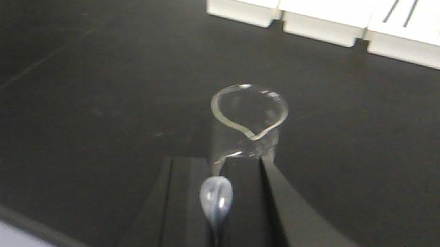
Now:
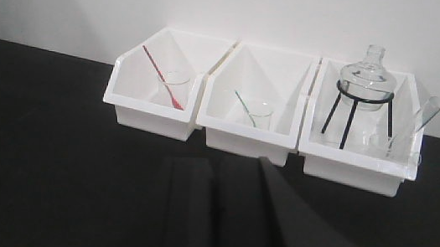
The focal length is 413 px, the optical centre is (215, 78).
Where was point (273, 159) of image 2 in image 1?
[343, 40]
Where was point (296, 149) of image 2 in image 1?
[366, 28]
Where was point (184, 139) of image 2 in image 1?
[266, 25]
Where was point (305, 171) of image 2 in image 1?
[369, 50]
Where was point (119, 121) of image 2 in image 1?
[209, 12]
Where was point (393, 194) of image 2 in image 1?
out of view
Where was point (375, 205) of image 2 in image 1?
[430, 74]
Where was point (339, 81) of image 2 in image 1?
out of view
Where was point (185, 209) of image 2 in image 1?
on the gripper
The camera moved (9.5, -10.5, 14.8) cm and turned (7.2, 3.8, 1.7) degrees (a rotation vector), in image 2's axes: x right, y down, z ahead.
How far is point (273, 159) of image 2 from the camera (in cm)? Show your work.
Same point in image 1: (343, 40)
Lens distortion: small
With the camera's turn undone = (343, 40) rotated by (-7.2, -3.8, -1.7) degrees = (313, 89)
Disparity in y = 89 - 159 = -70 px
Pixels from centre = 89 - 78 = 11 px
Depth = (focal length · move down - pixels from centre · move ahead) / disparity = (413 · (-10.5) - 11 · 14.8) / (-70) = (-4336.5 - 162.8) / (-70) = -4499.3 / (-70) = 64.3 cm
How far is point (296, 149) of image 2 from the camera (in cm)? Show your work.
Same point in image 1: (366, 28)
Lens distortion: small
With the camera's turn undone = (366, 28) rotated by (-7.2, -3.8, -1.7) degrees = (334, 77)
Disparity in y = 77 - 149 = -72 px
Pixels from centre = 77 - 78 = -1 px
Depth = (focal length · move down - pixels from centre · move ahead) / disparity = (413 · (-10.5) - (-1) · 14.8) / (-72) = (-4336.5 - (-14.8)) / (-72) = -4321.7 / (-72) = 60.0 cm
